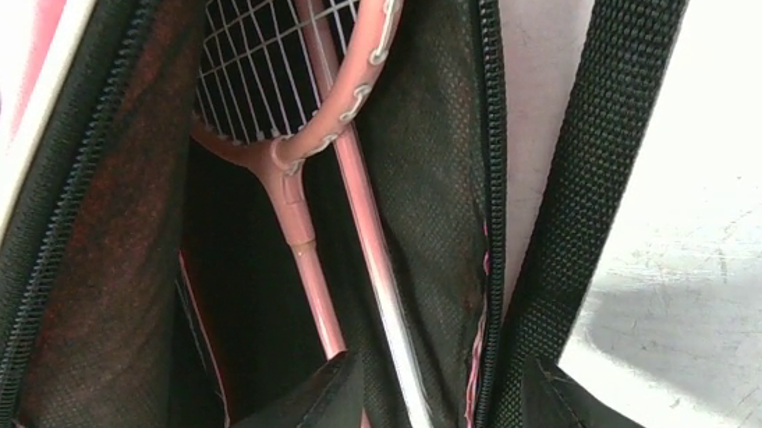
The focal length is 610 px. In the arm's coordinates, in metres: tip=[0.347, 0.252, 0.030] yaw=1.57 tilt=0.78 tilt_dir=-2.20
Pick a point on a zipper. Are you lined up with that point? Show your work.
Zipper: at (52, 247)
Spot straight below the gripper: (496, 328)
Gap right in the image ≈ -0.045 m
Gap up in the image ≈ 0.039 m
Image right, in the arm's axes = (cos(yaw), sin(yaw)) = (cos(1.57), sin(1.57)) = (0.001, 1.000)
Image up, in the arm's axes = (-sin(yaw), cos(yaw)) = (-1.000, 0.001)
Move = gap right × image right + gap up × image up = -0.045 × (0.001, 1.000) + 0.039 × (-1.000, 0.001) = (-0.039, -0.045) m
Goal = tip + move = (0.347, 0.252) + (-0.039, -0.045) = (0.308, 0.207) m
Length of the move = √((-0.039)² + (-0.045)²) = 0.060 m
Lined up (within 0.02 m)? 0.060 ≥ 0.02, so no
